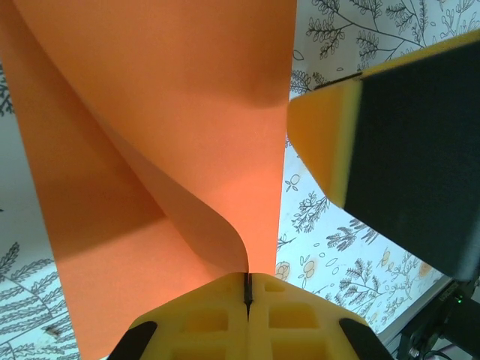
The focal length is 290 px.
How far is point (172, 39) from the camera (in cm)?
9.3
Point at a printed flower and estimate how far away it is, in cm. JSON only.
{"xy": [282, 270], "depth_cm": 16.6}
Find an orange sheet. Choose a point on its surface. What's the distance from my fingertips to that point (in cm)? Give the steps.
Where the fingertips would meet: at (248, 287), depth ≈ 9.4 cm
Orange sheet: at (151, 103), depth ≈ 9.5 cm
Forward = object depth - fingertip depth = 9.5 - 9.4 = 0.1 cm
Right of the fingertips ≈ -3.2 cm
Down from the fingertips ≈ -6.0 cm
Total distance = √(forward² + right² + down²) = √(0.1² + (-3.2)² + (-6.0)²) = 6.8 cm
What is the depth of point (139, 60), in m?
0.09
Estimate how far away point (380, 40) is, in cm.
15.2
